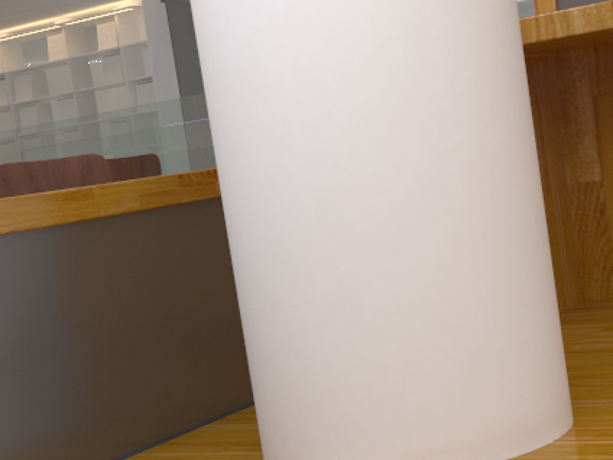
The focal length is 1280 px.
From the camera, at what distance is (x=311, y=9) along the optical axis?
1523 millimetres

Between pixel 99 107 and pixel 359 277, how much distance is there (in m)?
16.7

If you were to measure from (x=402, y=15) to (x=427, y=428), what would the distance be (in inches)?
19.5

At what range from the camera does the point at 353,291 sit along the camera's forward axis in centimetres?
154

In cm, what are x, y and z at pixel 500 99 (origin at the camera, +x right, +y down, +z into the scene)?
(24, -16, 159)

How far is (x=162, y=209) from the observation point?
6.81 feet

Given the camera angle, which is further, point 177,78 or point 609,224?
point 177,78

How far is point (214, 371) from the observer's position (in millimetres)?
2142

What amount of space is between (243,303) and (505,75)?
0.45 metres

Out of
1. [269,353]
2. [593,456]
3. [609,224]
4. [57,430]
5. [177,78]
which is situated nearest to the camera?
[593,456]

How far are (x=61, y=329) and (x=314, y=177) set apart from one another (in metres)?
0.53

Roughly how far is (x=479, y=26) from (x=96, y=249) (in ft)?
2.31

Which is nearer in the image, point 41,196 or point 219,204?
point 41,196

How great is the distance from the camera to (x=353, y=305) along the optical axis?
5.07 feet

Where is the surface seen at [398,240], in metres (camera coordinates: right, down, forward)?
(0.11, 0.01, 1.53)

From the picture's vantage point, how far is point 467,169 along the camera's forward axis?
1.55 m

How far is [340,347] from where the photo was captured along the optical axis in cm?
155

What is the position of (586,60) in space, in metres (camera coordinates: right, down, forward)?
(0.61, -0.37, 2.77)

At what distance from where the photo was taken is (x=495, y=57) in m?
1.58

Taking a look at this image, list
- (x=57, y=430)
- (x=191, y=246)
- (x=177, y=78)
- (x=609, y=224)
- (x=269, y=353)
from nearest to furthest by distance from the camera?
(x=269, y=353) → (x=57, y=430) → (x=191, y=246) → (x=609, y=224) → (x=177, y=78)

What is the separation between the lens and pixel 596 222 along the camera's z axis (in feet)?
9.19

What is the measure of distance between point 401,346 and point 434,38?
0.37m

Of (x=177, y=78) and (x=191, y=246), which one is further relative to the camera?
(x=177, y=78)
